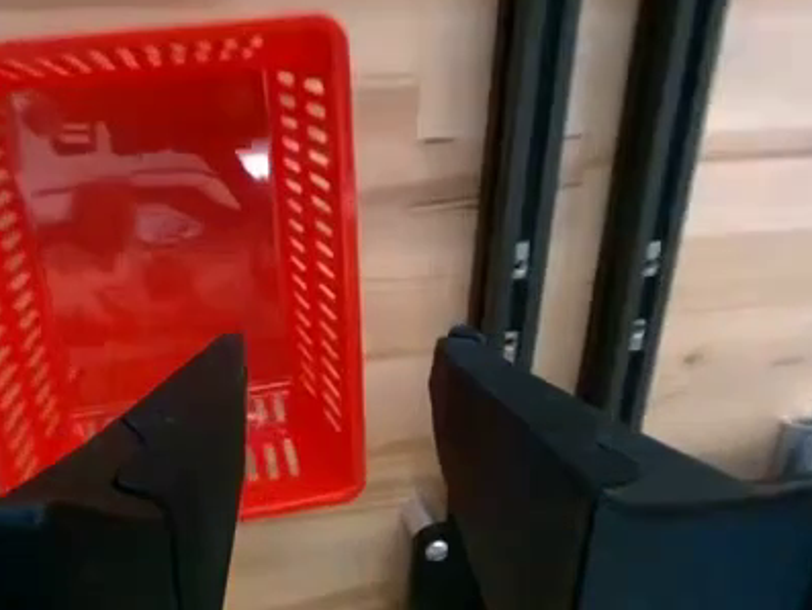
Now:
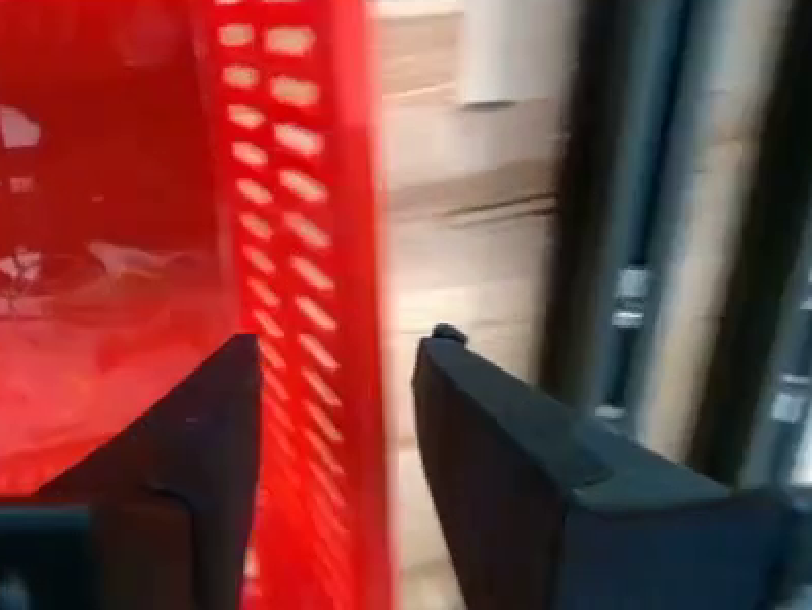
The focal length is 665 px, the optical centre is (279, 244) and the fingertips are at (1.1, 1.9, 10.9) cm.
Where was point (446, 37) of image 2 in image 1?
[408, 101]
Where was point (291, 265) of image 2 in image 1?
[314, 245]
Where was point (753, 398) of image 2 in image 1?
[614, 340]
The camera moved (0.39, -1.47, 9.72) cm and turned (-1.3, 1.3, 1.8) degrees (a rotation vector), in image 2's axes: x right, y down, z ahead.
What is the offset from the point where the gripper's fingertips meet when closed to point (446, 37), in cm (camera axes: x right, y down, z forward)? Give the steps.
Same point in image 1: (408, 101)
Lens distortion: small
With the camera's turn undone = (408, 101) rotated by (1.3, -1.3, -1.8) degrees = (388, 82)
Shift in x = 388 - 446 = -58 px
Pixels from centre = 388 - 279 = 109 px
Depth = (focal length * move right - pixels from centre * move ahead) / shift = (665 * 0.39 - 109 * 9.72) / (-58) = (259.35 - 1059.48) / (-58) = -800.13 / (-58) = 13.8 cm
Right of the camera = (x - centre x) * depth / focal length = (446 - 279) * 13.8 / 665 = 3.5 cm
Down from the camera = (y - centre y) * depth / focal length = (37 - 244) * 13.8 / 665 = -4.3 cm
From the fingertips = (right, down, depth) - fingertips = (3.5, -4.3, 13.8) - (1.1, 1.9, 10.9) = (2.4, -6.2, 2.9) cm
Between the fingers? no
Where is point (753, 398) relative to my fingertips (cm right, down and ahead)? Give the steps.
Same point in image 1: (614, 340)
Lens distortion: small
With the camera's turn undone = (614, 340) rotated by (1.3, -1.3, -1.8) degrees = (597, 313)
Shift in x = 597 - 753 = -156 px
Pixels from centre = 597 - 279 = 318 px
Depth = (focal length * move right - pixels from centre * move ahead) / shift = (665 * 0.39 - 318 * 9.72) / (-156) = (259.35 - 3090.96) / (-156) = -2831.61 / (-156) = 18.2 cm
Right of the camera ~ 13.2 cm
Down from the camera ~ 4.2 cm
From the fingertips = (right, down, depth) - fingertips = (13.2, 4.2, 18.2) - (1.1, 1.9, 10.9) = (12.1, 2.3, 7.3) cm
Between the fingers? no
